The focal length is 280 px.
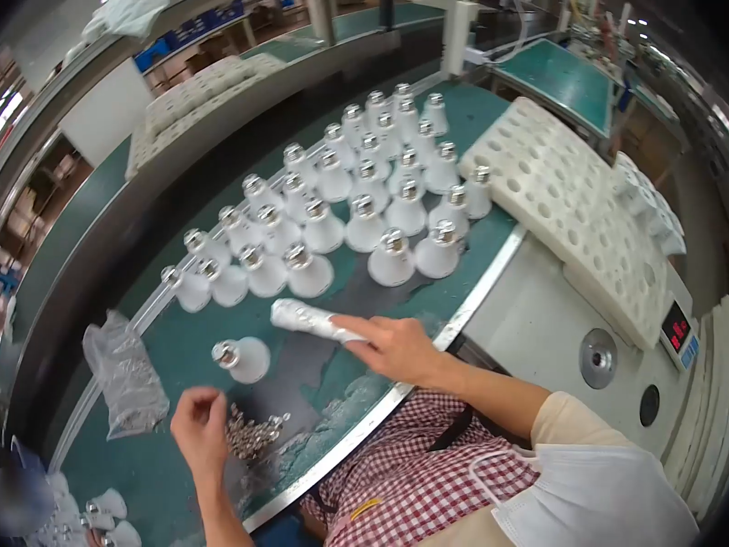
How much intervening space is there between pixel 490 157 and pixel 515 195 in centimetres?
8.2

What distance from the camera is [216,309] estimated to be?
390mm

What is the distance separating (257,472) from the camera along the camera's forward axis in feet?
0.956

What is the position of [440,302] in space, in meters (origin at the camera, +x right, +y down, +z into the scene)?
(0.107, 0.041, 0.382)

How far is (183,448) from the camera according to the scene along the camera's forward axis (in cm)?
20.6

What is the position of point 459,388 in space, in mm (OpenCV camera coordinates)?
(108, 129, 285)

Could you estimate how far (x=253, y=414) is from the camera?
0.326 meters

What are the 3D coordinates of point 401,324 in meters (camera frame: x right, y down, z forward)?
(0.041, 0.057, 0.307)

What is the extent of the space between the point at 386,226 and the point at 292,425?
1.035ft

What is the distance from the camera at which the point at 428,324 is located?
36.8 centimetres

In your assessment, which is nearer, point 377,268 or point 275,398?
point 275,398

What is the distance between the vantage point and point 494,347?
1.336 feet

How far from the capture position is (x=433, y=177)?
1.476 feet

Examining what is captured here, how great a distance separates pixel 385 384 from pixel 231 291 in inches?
10.17

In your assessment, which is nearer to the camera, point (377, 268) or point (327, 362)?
point (327, 362)

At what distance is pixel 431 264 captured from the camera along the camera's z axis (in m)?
0.386

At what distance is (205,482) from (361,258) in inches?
14.22

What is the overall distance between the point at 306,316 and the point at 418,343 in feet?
0.450

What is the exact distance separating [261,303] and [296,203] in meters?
0.157

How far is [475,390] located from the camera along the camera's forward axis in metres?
0.280
